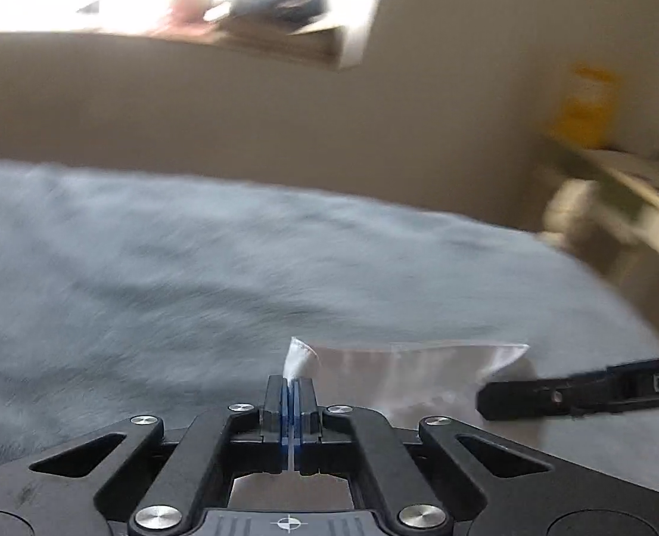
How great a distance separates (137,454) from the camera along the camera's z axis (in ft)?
0.25

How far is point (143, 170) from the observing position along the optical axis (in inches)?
43.68

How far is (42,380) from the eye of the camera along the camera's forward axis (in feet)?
0.78

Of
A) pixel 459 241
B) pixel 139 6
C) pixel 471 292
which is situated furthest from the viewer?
pixel 139 6

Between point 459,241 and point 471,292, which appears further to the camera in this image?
point 459,241

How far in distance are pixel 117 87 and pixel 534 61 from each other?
1.25m

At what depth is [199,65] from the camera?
1032 millimetres

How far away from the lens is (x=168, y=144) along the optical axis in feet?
3.62

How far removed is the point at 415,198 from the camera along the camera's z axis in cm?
137.3

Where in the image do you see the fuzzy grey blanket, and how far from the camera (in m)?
(111, 279), 0.345 m

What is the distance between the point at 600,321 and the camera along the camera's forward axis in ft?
1.78

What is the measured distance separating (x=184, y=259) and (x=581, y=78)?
1.35 metres

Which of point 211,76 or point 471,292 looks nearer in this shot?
point 471,292

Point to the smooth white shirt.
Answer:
(409, 374)

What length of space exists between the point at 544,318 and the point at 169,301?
418 mm

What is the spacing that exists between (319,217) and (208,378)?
30.7 centimetres

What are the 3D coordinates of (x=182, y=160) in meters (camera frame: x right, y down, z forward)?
(-0.393, -0.294, 1.131)

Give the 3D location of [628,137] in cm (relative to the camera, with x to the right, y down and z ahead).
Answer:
(107.7, -46.7, 127.9)

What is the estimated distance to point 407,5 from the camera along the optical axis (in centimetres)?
107.3
